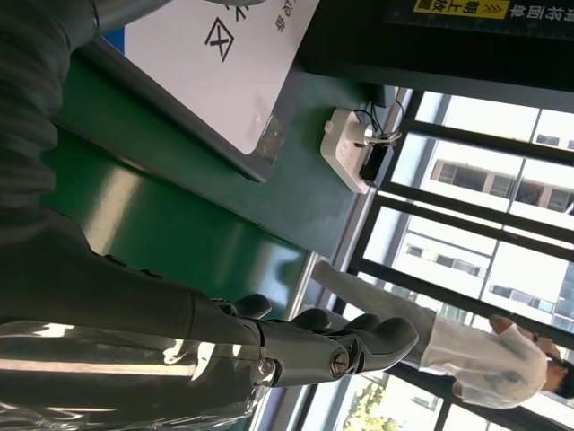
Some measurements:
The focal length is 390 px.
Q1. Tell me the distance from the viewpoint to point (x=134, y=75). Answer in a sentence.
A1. The camera is 0.294 metres from point (x=134, y=75).

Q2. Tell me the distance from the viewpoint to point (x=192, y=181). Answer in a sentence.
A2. The camera is 0.418 metres from point (x=192, y=181).

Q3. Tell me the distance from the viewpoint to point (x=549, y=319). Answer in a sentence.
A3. The camera is 2.408 metres from point (x=549, y=319).

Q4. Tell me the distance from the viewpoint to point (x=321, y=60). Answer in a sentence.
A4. The camera is 0.473 metres from point (x=321, y=60).

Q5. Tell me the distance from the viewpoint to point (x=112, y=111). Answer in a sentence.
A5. The camera is 0.315 metres from point (x=112, y=111).

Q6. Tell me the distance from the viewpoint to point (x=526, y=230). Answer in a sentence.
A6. The camera is 2.601 metres from point (x=526, y=230).

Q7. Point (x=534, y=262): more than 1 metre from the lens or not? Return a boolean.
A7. true

